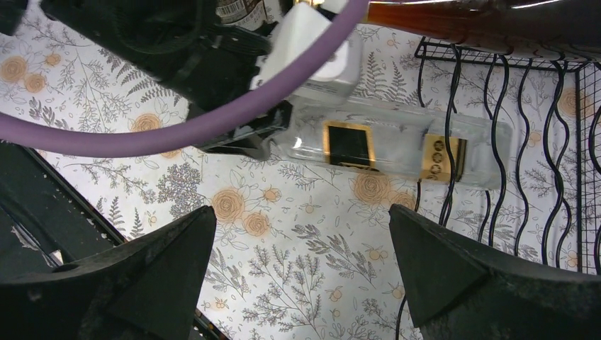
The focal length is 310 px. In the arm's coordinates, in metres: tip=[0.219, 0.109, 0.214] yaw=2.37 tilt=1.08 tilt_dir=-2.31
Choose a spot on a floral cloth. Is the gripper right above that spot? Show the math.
Floral cloth: at (303, 282)
Spot straight below the gripper: (314, 226)
Error right in the picture: about -0.013 m
Error up in the picture: about -0.063 m
Picture right, in the arm's axes = (cos(yaw), sin(yaw)) = (cos(2.37), sin(2.37)) = (-0.717, 0.697)
Picture up, in the arm's axes = (-sin(yaw), cos(yaw)) = (-0.697, -0.717)
Move = error right * picture right + error up * picture up = -0.013 * (-0.717, 0.697) + (-0.063) * (-0.697, -0.717) = (0.053, 0.036) m
Goal = tip + move = (0.219, 0.109) + (0.053, 0.036) = (0.272, 0.145) m
Distance to move = sqrt(0.053^2 + 0.036^2) = 0.064 m
Lined up (within 0.02 m)? 0.064 >= 0.02, so no
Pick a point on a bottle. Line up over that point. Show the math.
Bottle: at (547, 30)
Spot straight below the gripper: (314, 226)
Error right in the picture: about 0.175 m
Error up in the picture: about 0.134 m
Picture right, in the arm's axes = (cos(yaw), sin(yaw)) = (cos(2.37), sin(2.37)) = (-0.717, 0.697)
Picture up, in the arm's axes = (-sin(yaw), cos(yaw)) = (-0.697, -0.717)
Move = error right * picture right + error up * picture up = 0.175 * (-0.717, 0.697) + 0.134 * (-0.697, -0.717) = (-0.219, 0.026) m
Goal = tip + move = (0.219, 0.109) + (-0.219, 0.026) = (0.000, 0.135) m
Distance to move = sqrt((-0.219)^2 + 0.026^2) = 0.221 m
Lined up before moving (within 0.02 m)? 0.221 >= 0.02, so no
